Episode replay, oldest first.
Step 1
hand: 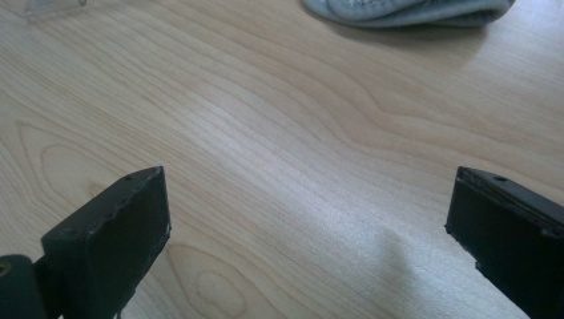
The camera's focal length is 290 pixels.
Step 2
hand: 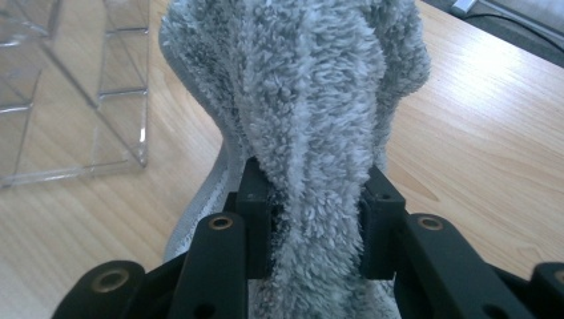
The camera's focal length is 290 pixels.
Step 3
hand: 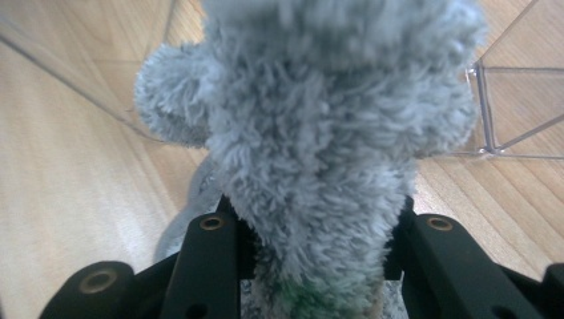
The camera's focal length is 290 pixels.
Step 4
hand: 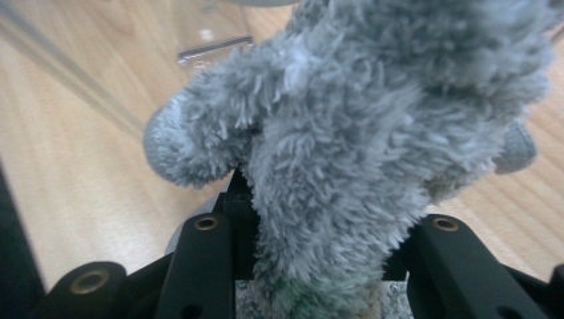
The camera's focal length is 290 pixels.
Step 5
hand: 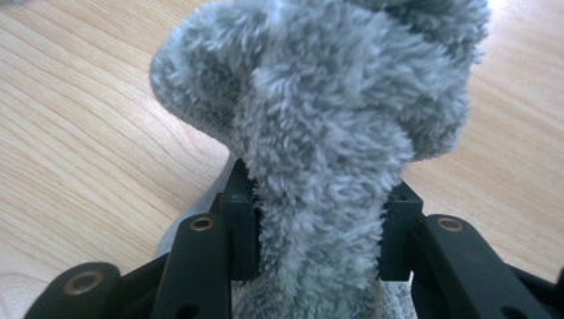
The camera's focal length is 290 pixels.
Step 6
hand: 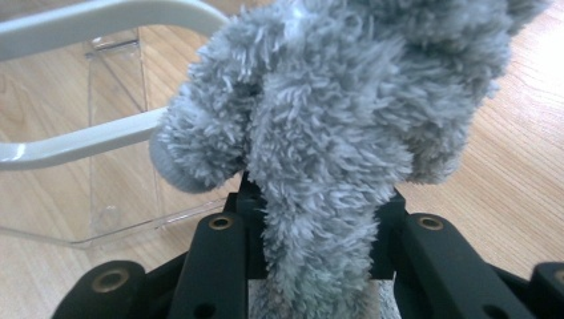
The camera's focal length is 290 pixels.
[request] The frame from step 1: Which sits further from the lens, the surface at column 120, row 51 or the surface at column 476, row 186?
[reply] the surface at column 120, row 51
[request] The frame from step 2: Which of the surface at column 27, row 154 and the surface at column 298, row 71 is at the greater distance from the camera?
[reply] the surface at column 27, row 154
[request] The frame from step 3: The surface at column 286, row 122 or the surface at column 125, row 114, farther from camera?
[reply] the surface at column 125, row 114
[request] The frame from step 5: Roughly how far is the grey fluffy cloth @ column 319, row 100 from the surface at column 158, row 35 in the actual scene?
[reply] 15.6 centimeters
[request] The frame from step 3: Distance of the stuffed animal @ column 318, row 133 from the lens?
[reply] 6.3 centimeters
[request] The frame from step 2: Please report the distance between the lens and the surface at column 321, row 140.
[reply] 7.8 centimeters
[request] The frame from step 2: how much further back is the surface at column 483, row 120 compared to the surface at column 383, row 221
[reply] 18.9 centimeters
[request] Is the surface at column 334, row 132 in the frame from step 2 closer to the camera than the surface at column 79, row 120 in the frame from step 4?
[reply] yes
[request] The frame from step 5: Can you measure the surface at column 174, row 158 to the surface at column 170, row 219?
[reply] 3.1 centimeters
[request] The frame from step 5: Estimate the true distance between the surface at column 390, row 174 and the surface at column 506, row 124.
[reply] 14.1 centimeters
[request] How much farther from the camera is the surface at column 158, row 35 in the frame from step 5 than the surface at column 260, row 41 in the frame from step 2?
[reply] 10.3 centimeters
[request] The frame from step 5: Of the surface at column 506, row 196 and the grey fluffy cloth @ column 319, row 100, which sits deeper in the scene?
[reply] the surface at column 506, row 196
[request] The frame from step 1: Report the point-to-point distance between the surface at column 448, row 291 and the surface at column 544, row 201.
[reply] 6.4 centimeters
